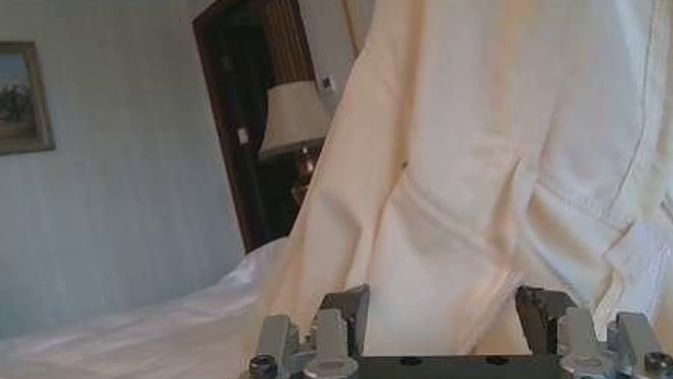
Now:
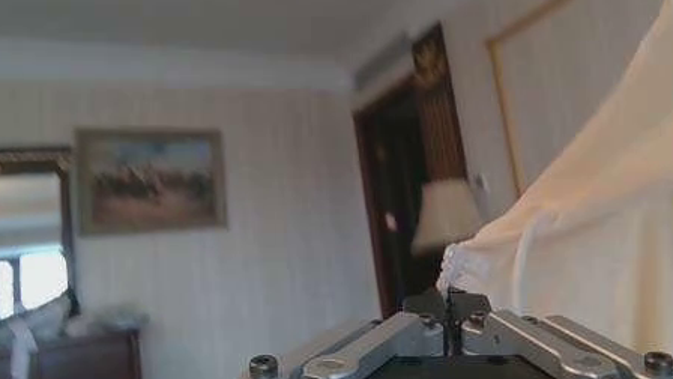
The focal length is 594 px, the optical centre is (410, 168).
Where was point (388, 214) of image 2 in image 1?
[240, 129]
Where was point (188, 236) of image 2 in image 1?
[6, 162]
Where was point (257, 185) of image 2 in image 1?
[86, 102]
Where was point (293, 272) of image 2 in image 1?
[138, 194]
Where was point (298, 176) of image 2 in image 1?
[134, 91]
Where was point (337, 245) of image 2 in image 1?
[185, 163]
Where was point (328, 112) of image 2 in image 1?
[163, 20]
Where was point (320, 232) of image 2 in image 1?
[165, 150]
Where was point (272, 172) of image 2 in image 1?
[103, 87]
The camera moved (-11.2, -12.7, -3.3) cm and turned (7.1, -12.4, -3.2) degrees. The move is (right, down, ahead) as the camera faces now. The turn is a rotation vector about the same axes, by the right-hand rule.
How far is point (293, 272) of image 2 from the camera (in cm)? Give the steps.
Same point in image 1: (138, 194)
Lens distortion: small
Without the rotation = (138, 194) rotated by (-7.1, 12.4, 3.2) degrees = (277, 253)
Parallax in y = 253 - 272 = -19 px
Pixels from centre = 253 - 168 = 85 px
Depth = (focal length · move down - pixels from centre · move ahead) / parallax = (594 · (-12.7) - 85 · (-3.3)) / (-19) = (-7543.8 - (-280.5)) / (-19) = -7263.3 / (-19) = 382.3 cm
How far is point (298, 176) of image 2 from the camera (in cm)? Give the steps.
Same point in image 1: (134, 91)
Lens distortion: small
Without the rotation = (134, 91) rotated by (-7.1, 12.4, 3.2) degrees = (282, 157)
Parallax in y = 157 - 176 = -19 px
Pixels from centre = 157 - 168 = -11 px
Depth = (focal length · move down - pixels from centre · move ahead) / parallax = (594 · (-12.7) - (-11) · (-3.3)) / (-19) = (-7543.8 - 36.3) / (-19) = -7580.1 / (-19) = 399.0 cm
